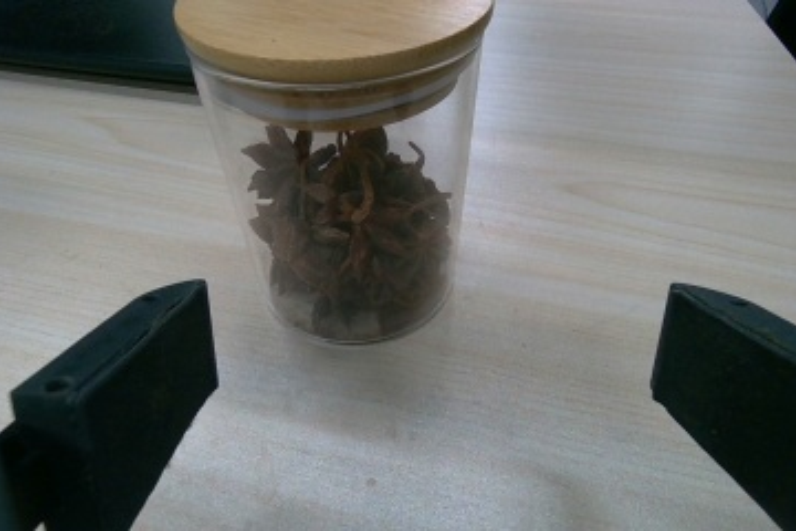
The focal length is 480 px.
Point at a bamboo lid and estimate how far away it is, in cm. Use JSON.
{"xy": [284, 40], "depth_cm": 8.7}
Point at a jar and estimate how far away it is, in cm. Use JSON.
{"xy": [337, 80], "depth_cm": 8.4}
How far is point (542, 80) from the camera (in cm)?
25.8
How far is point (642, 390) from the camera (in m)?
0.132
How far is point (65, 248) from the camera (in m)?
0.174
